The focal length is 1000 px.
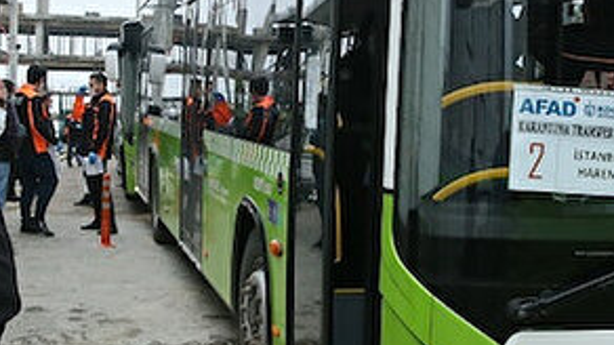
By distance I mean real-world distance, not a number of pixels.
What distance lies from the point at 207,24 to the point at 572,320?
5394 millimetres

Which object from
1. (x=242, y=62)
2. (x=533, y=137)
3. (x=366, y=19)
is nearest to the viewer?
(x=533, y=137)

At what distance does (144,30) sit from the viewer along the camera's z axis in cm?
1403

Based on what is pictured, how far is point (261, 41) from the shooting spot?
19.4ft

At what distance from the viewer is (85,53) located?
254 feet

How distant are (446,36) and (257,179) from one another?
264 cm

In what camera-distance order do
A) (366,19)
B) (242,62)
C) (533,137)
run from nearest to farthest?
(533,137), (366,19), (242,62)

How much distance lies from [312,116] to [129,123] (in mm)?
11976

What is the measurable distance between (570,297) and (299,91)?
6.73ft

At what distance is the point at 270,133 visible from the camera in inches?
217

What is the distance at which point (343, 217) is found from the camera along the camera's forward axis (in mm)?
4608

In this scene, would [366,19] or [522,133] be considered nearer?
[522,133]

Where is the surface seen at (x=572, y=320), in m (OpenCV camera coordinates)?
(0.88, 0.49, 3.30)

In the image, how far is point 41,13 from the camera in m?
63.7

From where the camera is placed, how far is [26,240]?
12.0 meters

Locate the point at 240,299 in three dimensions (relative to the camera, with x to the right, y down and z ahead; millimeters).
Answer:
(-402, 777, 6244)

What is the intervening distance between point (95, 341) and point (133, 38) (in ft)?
28.2

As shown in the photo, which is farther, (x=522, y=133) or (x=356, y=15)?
(x=356, y=15)

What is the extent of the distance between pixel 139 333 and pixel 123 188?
34.4ft

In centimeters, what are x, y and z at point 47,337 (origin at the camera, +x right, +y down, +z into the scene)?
(-187, 118, 743)

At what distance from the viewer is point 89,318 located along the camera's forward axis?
804 centimetres

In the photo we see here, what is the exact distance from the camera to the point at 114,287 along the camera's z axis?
367 inches

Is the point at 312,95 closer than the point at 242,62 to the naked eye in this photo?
Yes
